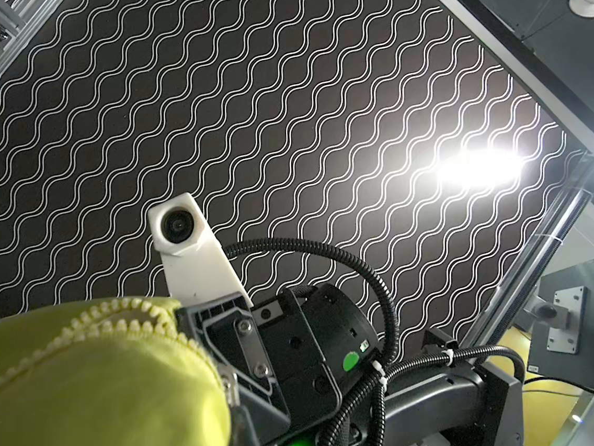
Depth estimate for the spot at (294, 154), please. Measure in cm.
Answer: ~61.2 cm
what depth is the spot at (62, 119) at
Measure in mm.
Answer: ~513 mm
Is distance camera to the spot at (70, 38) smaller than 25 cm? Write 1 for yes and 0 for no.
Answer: 0
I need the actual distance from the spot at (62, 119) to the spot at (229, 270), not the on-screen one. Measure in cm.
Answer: ~50.6 cm
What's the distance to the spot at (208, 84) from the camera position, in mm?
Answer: ~571 mm
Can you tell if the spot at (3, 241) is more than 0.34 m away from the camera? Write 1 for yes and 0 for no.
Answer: 1
